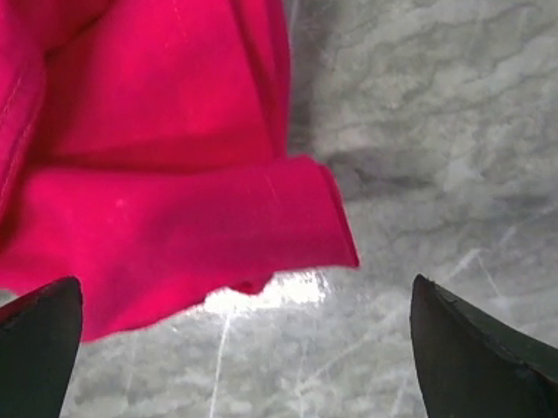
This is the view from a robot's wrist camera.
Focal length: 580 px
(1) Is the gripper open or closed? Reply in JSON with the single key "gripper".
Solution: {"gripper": "open"}
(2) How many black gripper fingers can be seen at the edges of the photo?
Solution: Two fingers
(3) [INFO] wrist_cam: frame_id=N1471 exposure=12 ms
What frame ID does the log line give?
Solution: The log line gives the frame ID as N1471.
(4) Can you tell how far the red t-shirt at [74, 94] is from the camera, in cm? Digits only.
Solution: 17.7
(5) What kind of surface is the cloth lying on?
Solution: A grey marble-patterned surface
